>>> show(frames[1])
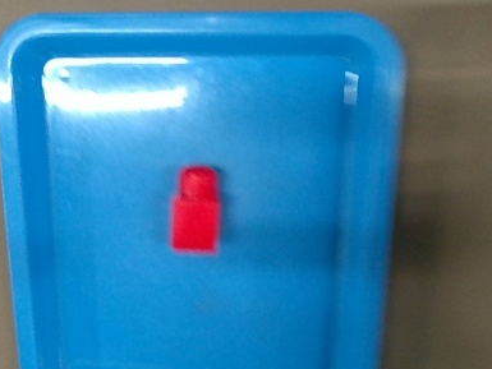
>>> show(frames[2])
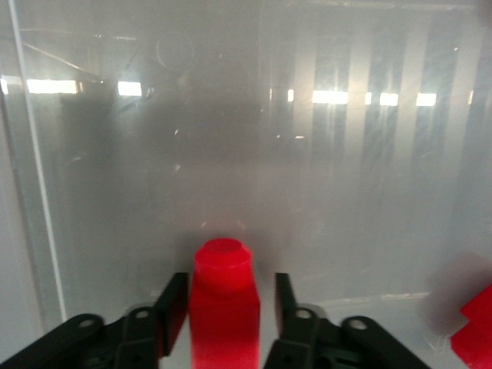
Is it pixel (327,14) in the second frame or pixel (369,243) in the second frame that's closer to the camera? The closer one is pixel (327,14) in the second frame.
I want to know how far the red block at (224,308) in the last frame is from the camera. The camera is 124 millimetres from the red block at (224,308) in the last frame.
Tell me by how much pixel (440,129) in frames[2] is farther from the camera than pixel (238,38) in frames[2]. 22 millimetres farther.
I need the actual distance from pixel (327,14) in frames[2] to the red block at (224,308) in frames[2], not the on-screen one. Roughly 137 millimetres in a straight line.
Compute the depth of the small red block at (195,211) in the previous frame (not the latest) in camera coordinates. Estimated at 331 millimetres.
